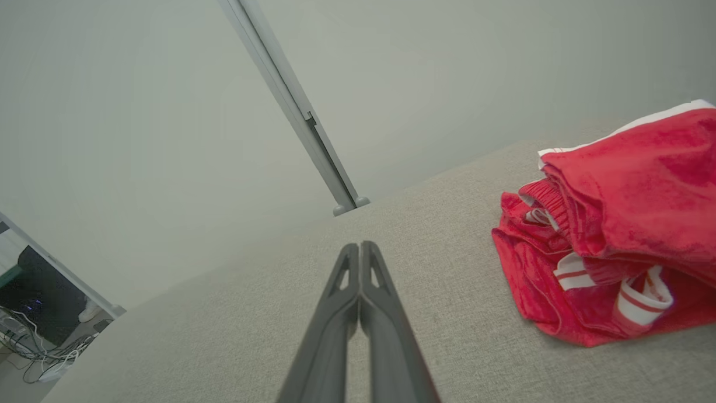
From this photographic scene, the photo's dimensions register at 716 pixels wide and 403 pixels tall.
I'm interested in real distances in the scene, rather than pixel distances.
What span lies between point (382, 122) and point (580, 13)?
1.558ft

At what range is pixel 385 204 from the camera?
0.466 m

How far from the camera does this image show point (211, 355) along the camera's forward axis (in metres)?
0.318

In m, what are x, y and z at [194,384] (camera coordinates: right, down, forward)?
(-0.178, 0.197, 0.290)

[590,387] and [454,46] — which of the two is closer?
[590,387]

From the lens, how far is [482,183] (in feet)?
1.255

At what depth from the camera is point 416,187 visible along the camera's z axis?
0.470m

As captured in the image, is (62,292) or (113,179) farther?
(62,292)

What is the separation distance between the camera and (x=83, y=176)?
801 millimetres

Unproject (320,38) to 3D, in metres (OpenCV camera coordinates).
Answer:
(-0.084, -0.356, 0.655)

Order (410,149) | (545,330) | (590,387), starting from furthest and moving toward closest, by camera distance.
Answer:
(410,149) > (545,330) > (590,387)

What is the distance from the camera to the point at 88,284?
99.3cm

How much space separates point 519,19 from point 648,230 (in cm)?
66.9

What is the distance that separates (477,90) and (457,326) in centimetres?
63.5

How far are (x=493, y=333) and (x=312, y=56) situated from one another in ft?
2.175

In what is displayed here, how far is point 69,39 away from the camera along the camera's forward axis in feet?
2.133

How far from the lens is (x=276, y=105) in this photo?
723 millimetres

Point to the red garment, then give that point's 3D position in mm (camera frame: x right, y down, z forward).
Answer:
(629, 236), at (134, 17, 139)
